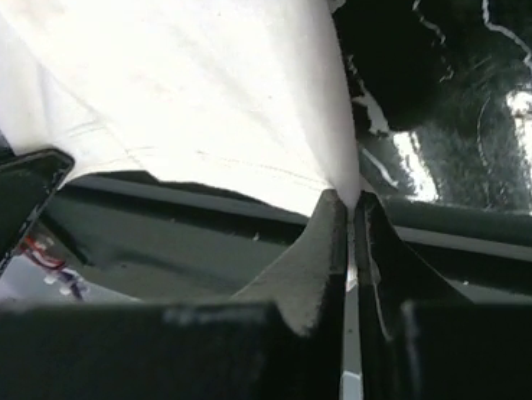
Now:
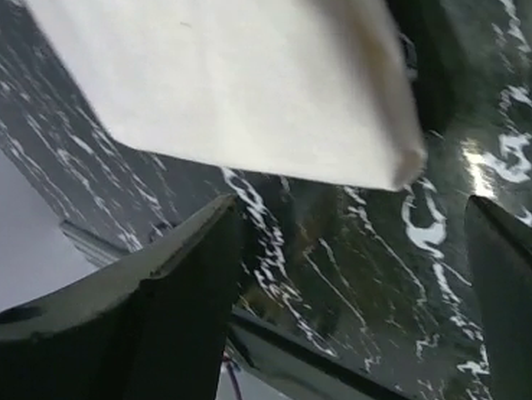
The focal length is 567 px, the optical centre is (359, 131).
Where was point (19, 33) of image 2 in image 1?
out of view
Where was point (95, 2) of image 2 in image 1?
out of view
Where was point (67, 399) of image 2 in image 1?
on the gripper
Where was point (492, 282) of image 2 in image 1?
on the gripper
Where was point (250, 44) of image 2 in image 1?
out of view
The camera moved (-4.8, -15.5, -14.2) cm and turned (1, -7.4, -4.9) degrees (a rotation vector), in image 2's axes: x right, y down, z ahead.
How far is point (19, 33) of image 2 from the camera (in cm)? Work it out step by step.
In image 1: out of view, so can't triangulate
Estimated depth ~ 38.6 cm
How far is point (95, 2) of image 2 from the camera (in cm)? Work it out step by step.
In image 1: out of view, so can't triangulate
Estimated depth ~ 22.8 cm
